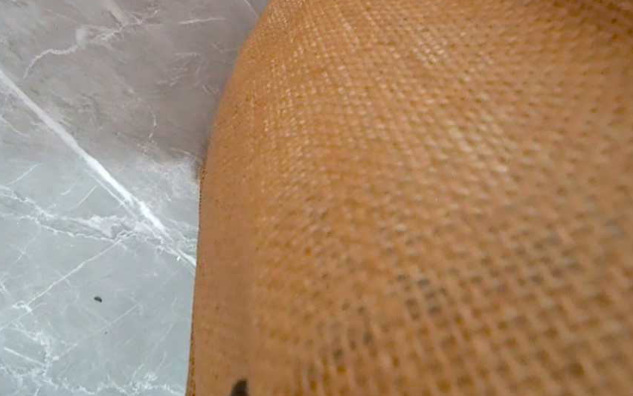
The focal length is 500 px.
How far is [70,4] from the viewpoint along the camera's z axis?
10.59 inches

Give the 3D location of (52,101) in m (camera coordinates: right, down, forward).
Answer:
(-0.149, -0.051, 0.264)

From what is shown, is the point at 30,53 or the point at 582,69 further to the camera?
the point at 30,53

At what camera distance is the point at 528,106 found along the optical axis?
3.07 inches

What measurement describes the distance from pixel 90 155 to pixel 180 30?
0.288ft

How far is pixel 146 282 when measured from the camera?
0.275 meters

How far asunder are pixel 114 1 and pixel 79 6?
0.021m

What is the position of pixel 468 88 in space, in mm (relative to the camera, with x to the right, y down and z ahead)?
(25, -18, 86)

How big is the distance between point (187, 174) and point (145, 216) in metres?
0.032

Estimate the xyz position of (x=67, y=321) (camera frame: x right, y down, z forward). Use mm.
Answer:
(-132, 60, 261)

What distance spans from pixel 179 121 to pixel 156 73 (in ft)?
0.100

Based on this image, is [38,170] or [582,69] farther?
[38,170]

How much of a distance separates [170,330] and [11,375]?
80 millimetres

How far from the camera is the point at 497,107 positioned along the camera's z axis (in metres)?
0.081

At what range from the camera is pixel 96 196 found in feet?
0.882

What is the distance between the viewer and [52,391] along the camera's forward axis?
258 millimetres

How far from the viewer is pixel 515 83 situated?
8.2 cm

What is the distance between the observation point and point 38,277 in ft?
0.846

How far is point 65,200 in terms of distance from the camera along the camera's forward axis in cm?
26.4

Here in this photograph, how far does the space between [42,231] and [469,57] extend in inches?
9.72
